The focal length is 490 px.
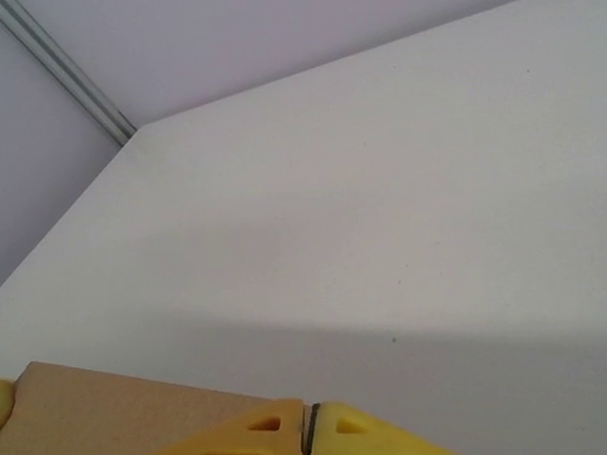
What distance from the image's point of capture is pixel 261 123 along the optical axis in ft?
1.67

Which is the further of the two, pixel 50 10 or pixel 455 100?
pixel 50 10

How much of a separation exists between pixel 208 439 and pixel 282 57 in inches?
20.52

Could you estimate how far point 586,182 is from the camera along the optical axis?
0.760ft

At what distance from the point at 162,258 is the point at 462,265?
26.8cm

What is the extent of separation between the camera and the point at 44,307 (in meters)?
0.49

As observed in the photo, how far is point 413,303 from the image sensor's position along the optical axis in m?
0.24

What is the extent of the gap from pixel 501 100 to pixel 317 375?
209 millimetres

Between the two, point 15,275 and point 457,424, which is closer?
point 457,424

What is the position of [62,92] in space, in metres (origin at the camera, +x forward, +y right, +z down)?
(0.729, -0.355, -0.199)

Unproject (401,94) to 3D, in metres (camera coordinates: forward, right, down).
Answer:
(0.389, 0.078, -0.105)

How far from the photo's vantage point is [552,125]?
0.27 m

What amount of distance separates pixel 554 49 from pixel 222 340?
284mm

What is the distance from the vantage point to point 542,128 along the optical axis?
0.901ft

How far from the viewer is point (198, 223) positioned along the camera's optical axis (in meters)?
0.43

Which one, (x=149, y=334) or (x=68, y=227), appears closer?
(x=149, y=334)

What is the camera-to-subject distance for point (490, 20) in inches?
15.53
